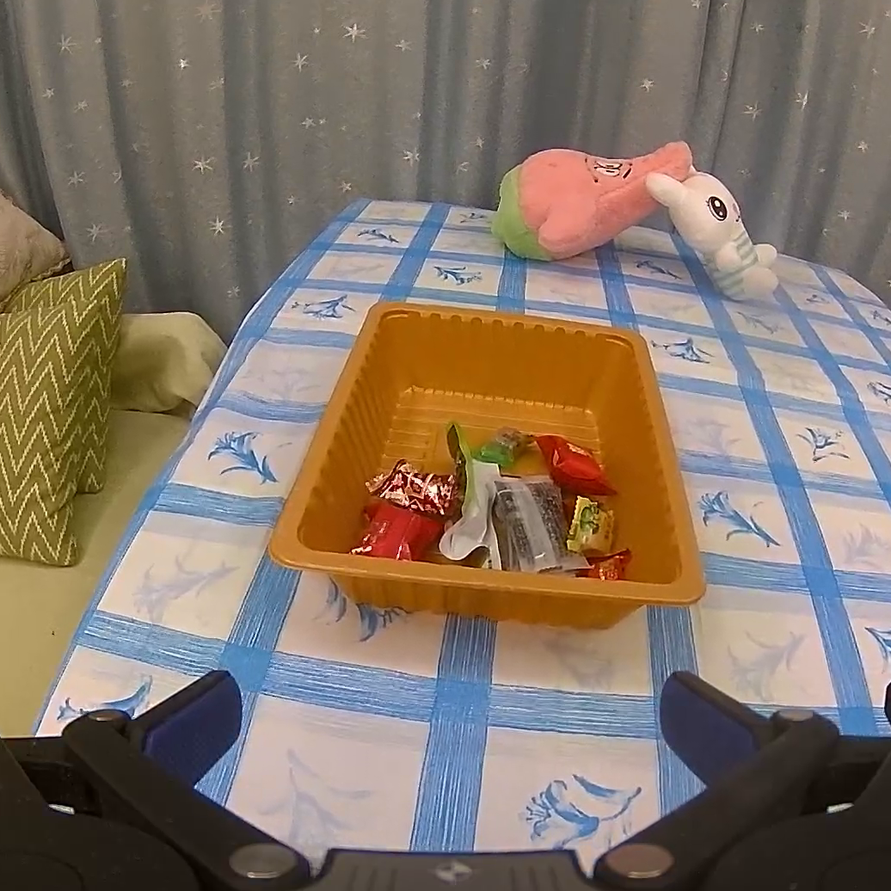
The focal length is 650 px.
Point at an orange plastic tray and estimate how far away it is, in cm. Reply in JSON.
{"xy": [423, 366], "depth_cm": 50.0}
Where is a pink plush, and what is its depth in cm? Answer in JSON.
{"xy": [562, 204], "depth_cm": 63.5}
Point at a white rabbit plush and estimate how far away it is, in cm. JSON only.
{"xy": [705, 211], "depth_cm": 60.8}
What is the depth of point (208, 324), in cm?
107.5
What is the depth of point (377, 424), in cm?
44.3
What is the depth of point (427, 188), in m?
0.89
